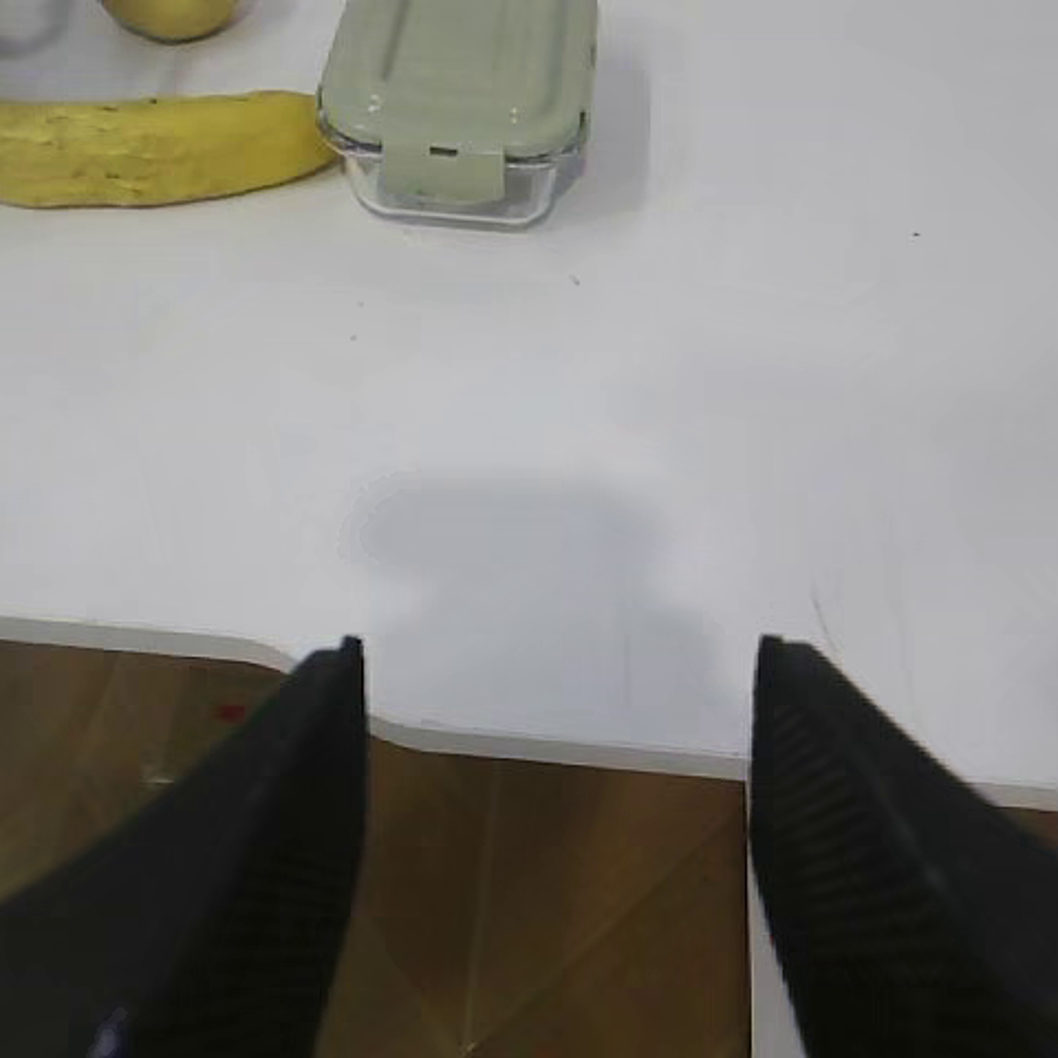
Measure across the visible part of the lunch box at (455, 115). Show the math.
True span ≈ 10.5 cm
Opposite edges: (318, 115), (589, 115)
Apparent span = 589 - 318 = 271 px
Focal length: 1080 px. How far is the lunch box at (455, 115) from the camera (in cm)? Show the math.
Distance = focal length · true span / apparent span = 1080 · 10.5 / 271 = 41.8 cm
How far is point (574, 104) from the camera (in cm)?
42.5
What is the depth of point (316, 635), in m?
0.351
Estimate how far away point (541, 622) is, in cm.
35.7
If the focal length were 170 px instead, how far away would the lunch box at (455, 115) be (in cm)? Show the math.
Distance = focal length · true span / apparent span = 170 · 10.5 / 271 = 6.6 cm
